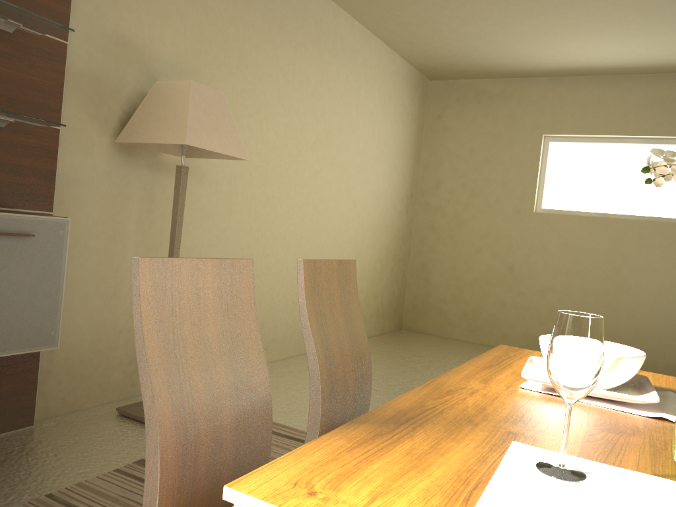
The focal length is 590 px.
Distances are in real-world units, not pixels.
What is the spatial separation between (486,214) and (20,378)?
5091 mm

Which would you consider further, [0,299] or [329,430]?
[0,299]

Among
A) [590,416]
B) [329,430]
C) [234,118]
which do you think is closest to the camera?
[590,416]

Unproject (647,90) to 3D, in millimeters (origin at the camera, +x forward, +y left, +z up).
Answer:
(5859, -3095, 1629)

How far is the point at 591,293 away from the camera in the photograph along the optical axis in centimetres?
607

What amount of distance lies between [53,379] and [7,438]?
36 cm

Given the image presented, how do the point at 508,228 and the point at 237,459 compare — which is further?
the point at 508,228

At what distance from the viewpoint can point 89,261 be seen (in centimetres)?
307

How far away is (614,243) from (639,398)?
525 cm

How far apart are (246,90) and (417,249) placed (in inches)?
139

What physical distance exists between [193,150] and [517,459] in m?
2.93

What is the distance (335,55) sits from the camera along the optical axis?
5000 mm

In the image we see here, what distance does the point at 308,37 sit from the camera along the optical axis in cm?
462

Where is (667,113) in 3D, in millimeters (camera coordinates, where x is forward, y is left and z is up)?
(5775, -3246, 1377)

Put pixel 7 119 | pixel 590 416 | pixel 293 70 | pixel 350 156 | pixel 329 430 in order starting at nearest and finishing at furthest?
1. pixel 590 416
2. pixel 329 430
3. pixel 7 119
4. pixel 293 70
5. pixel 350 156

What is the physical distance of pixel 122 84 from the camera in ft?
10.3

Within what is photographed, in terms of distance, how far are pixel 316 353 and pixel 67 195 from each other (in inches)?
76.3

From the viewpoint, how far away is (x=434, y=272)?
689 cm

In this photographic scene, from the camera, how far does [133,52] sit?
3.16 metres

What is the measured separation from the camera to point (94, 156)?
3.03 meters

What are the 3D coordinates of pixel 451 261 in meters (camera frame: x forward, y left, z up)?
(6.79, -1.32, -0.10)

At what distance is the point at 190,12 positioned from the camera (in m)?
3.49
